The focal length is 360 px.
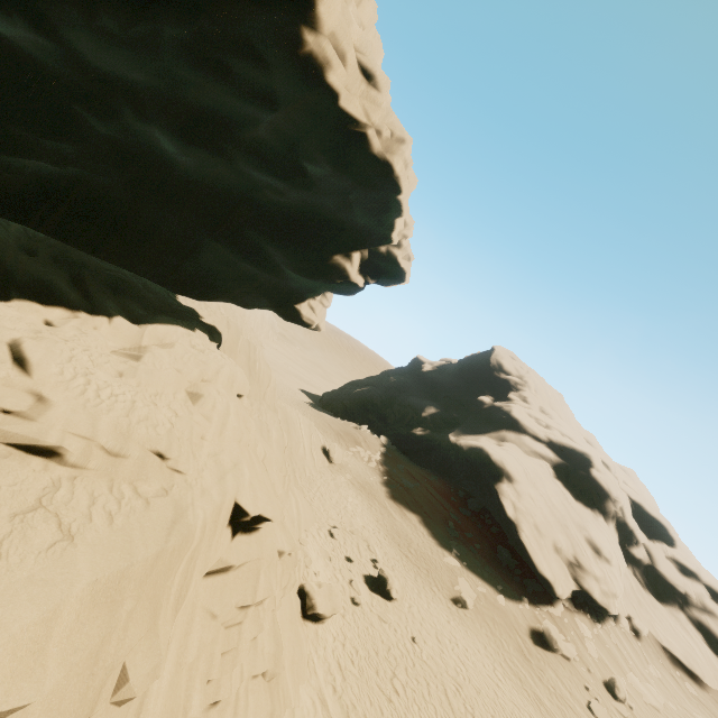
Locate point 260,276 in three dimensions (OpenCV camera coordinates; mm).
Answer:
(-3798, -3191, 13891)

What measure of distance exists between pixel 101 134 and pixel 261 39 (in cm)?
475

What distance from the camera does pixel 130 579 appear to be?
4.71 metres

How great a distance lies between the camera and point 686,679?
25.9 m

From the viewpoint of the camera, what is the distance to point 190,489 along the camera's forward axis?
22.3 feet

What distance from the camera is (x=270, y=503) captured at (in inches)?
339

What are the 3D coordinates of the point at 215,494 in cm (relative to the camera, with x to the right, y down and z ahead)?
(-286, 271, 719)

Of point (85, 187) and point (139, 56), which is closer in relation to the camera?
point (139, 56)

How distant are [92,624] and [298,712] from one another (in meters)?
8.83

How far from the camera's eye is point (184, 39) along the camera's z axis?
20.2 feet

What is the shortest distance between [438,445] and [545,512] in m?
12.3

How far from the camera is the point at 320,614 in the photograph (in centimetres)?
1289

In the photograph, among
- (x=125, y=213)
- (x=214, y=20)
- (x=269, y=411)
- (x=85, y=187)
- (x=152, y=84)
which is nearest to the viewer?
(x=214, y=20)

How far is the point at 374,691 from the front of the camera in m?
12.1

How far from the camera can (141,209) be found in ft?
33.7

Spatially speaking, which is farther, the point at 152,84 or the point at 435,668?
the point at 435,668

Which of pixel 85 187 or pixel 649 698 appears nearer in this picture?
pixel 85 187

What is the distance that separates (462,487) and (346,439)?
1230cm

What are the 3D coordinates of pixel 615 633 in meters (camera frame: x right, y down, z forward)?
(18.00, 19.26, 25.20)

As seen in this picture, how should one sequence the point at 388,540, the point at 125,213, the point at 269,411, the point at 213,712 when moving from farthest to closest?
the point at 388,540, the point at 269,411, the point at 125,213, the point at 213,712

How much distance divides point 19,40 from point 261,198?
17.0 ft

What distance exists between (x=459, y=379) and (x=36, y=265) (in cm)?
4642

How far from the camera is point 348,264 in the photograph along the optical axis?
41.3 feet
